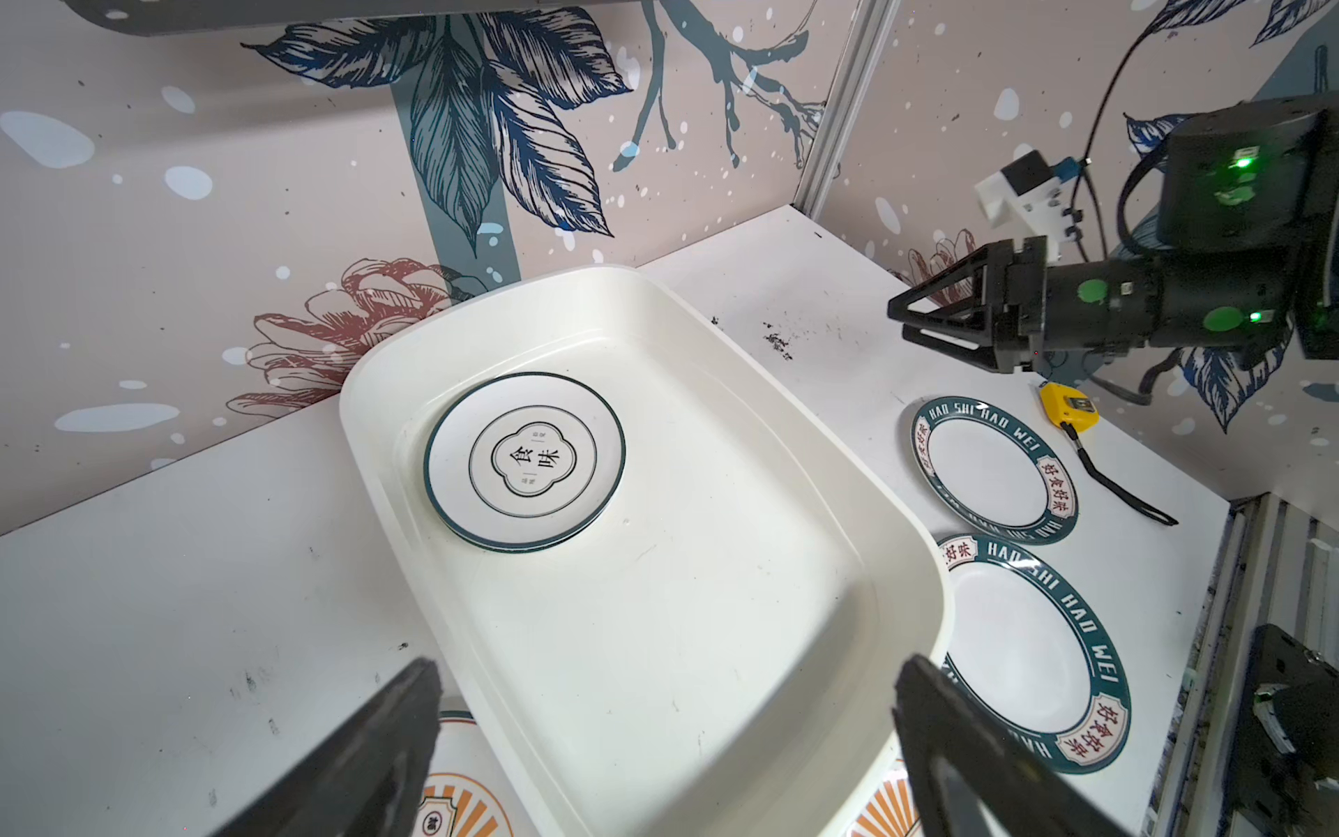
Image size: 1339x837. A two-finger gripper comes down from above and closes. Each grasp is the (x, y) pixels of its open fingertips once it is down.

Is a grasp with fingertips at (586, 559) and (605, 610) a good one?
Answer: No

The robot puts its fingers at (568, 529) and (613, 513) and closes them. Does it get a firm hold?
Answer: No

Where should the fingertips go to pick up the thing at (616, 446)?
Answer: [[587, 489], [616, 529]]

